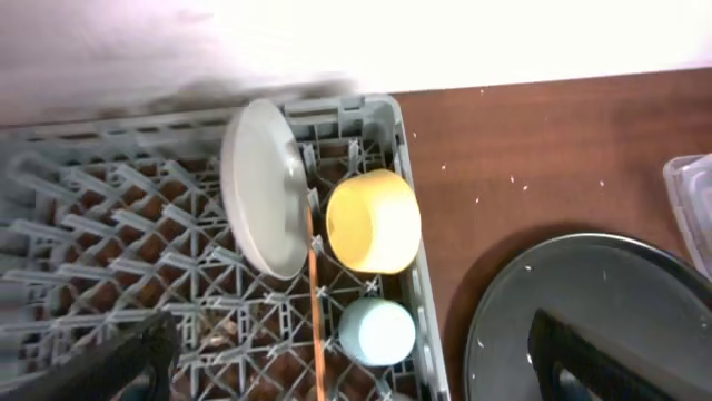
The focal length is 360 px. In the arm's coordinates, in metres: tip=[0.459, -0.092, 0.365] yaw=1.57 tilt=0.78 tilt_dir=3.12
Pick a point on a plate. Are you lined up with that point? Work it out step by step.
Plate: at (265, 191)
Spot straight below the gripper: (348, 324)
Error right in the image ≈ -0.095 m
Error up in the image ≈ 0.139 m
Image right, in the arm's axes = (cos(yaw), sin(yaw)) = (cos(1.57), sin(1.57)) = (0.001, 1.000)
Image up, in the arm's axes = (-sin(yaw), cos(yaw)) = (-1.000, 0.001)
Move = error right × image right + error up × image up = -0.095 × (0.001, 1.000) + 0.139 × (-1.000, 0.001) = (-0.139, -0.095) m
Goal = tip + move = (0.459, -0.092) + (-0.139, -0.095) = (0.320, -0.187) m
Length of the move = √((-0.139)² + (-0.095)²) = 0.168 m
Lined up (within 0.02 m)? 0.168 ≥ 0.02, so no
